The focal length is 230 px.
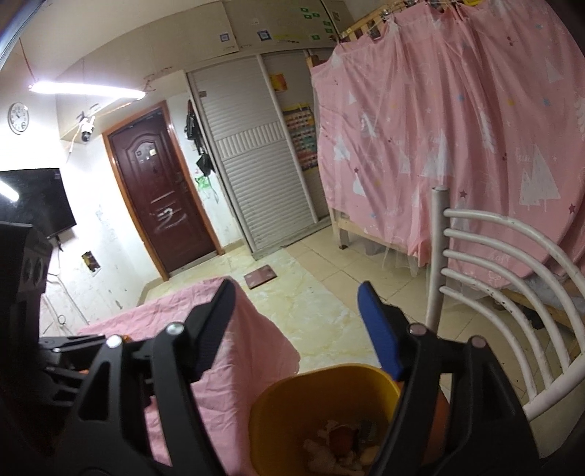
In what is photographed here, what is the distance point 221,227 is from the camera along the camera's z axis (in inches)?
105.04

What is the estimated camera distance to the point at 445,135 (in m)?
0.746

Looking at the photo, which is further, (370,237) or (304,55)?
(304,55)

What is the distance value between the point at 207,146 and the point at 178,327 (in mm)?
2082

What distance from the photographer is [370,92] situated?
3.515ft

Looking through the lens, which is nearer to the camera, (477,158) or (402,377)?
(402,377)

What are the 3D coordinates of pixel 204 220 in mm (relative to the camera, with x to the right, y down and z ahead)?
(-1091, -127, 2534)

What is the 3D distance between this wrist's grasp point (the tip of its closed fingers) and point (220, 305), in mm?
51

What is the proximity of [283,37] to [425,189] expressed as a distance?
218.7cm

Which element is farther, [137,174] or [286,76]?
[137,174]

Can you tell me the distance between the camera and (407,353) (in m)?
0.067

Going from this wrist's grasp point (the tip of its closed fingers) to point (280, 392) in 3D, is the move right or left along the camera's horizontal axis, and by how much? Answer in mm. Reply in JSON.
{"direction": "left", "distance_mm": 27}

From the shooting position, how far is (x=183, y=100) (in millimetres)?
2073

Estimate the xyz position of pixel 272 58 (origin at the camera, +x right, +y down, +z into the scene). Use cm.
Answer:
(-25.1, -180.8, 185.4)

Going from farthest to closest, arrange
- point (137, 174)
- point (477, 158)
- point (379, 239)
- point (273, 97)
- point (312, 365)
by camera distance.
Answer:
1. point (137, 174)
2. point (273, 97)
3. point (379, 239)
4. point (312, 365)
5. point (477, 158)

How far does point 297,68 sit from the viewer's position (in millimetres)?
1985

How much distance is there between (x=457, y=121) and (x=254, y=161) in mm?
1739

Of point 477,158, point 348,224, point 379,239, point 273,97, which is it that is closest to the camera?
point 477,158

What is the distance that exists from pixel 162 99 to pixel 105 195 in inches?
52.83

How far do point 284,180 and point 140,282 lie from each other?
2.186 m

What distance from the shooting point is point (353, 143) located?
1.308m

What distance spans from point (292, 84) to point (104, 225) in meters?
2.609

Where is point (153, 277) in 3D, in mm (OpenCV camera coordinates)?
(-1842, 604, 2442)

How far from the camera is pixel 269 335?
43.7 centimetres

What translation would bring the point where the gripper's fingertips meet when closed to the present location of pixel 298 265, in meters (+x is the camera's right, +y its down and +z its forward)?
(0.017, 0.260, 1.808)

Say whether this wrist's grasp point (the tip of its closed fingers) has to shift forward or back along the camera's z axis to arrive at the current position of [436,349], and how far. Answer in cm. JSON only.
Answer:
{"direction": "back", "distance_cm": 6.8}

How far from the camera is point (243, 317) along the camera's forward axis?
37.4cm
